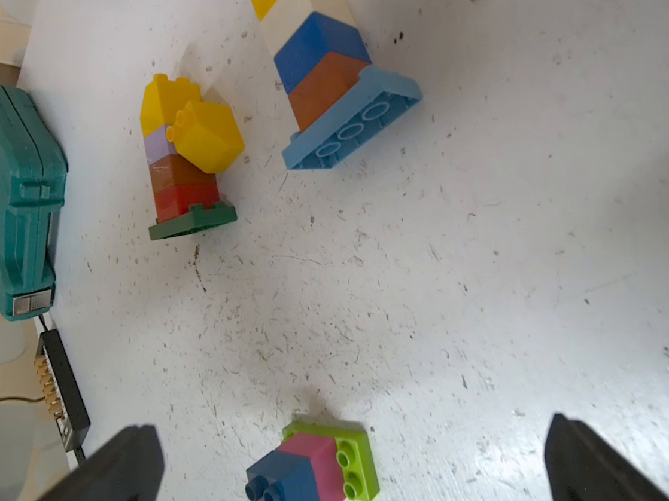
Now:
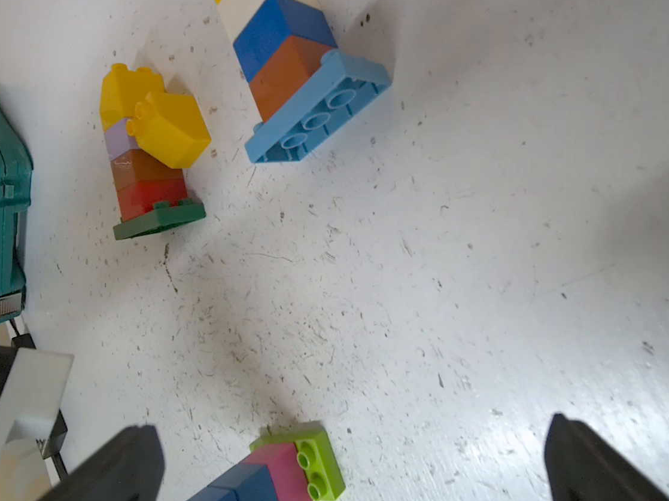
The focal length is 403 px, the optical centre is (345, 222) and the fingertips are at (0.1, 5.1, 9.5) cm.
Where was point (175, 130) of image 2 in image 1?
[212, 136]
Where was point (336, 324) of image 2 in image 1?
[362, 325]
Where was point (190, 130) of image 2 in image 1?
[226, 137]
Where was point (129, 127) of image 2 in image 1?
[169, 134]
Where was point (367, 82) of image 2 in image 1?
[400, 96]
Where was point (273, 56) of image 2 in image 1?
[313, 70]
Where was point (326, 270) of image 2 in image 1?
[354, 273]
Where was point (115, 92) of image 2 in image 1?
[156, 101]
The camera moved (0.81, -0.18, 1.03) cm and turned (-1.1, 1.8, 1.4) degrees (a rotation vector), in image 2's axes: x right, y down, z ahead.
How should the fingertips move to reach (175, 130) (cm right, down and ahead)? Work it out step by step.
In image 1: (212, 136)
Lens distortion: small
Corrected for the turn = (212, 136) rotated by (1.1, -1.8, -1.4) degrees = (195, 130)
Shift in x = 195 - 175 = 20 px
Pixels from centre = 195 - 345 = -150 px
Depth = (focal length * move right - pixels from centre * move ahead) / shift = (403 * 0.81 - (-150) * 1.03) / 20 = (326.43 - (-154.5)) / 20 = 480.93 / 20 = 24.0 cm
Right of the camera ≈ -10.2 cm
Down from the camera ≈ -5.1 cm
Offset = (right, down, depth) - fingertips = (-10.2, -5.1, 24.0) - (0.1, 5.1, 9.5) = (-10.3, -10.2, 14.5) cm
If I closed now, would that point be between the fingertips? no
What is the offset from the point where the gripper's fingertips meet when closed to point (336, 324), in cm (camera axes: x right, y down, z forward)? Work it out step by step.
In image 1: (362, 325)
Lens distortion: small
Corrected for the turn = (362, 325) rotated by (1.1, -1.8, -1.4) degrees = (352, 316)
Shift in x = 352 - 336 = 16 px
Pixels from centre = 352 - 345 = 7 px
Depth = (focal length * move right - pixels from centre * move ahead) / shift = (403 * 0.81 - 7 * 1.03) / 16 = (326.43 - 7.21) / 16 = 319.22 / 16 = 20.0 cm
Right of the camera ≈ -0.4 cm
Down from the camera ≈ 4.7 cm
Offset = (right, down, depth) - fingertips = (-0.4, 4.7, 20.0) - (0.1, 5.1, 9.5) = (-0.5, -0.4, 10.5) cm
If I closed now, would that point be between the fingertips? no
